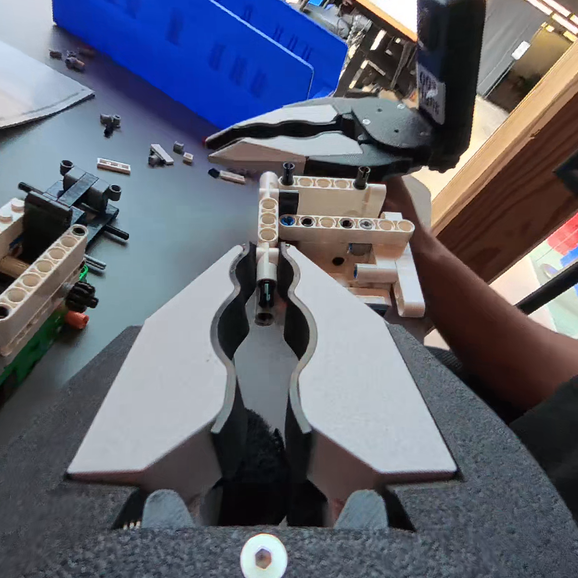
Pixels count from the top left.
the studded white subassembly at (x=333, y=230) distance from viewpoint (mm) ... 152
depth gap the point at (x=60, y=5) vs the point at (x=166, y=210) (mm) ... 91
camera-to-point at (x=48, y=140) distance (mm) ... 278
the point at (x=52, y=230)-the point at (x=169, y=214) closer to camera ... point at (x=52, y=230)
